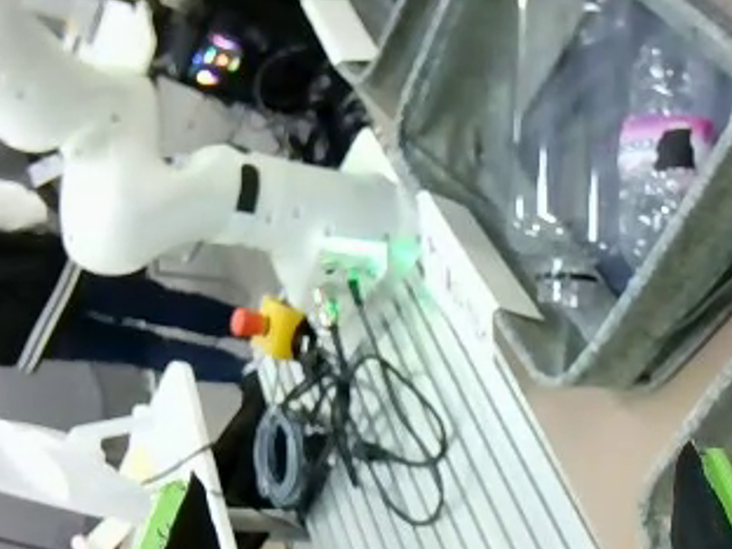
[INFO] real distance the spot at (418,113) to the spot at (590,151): 15.2 cm.
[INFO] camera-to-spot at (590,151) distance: 52.5 cm.
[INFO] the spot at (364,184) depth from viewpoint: 100.1 cm.
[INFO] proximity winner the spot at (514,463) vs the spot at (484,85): The spot at (484,85).
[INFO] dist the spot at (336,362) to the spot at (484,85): 48.6 cm.
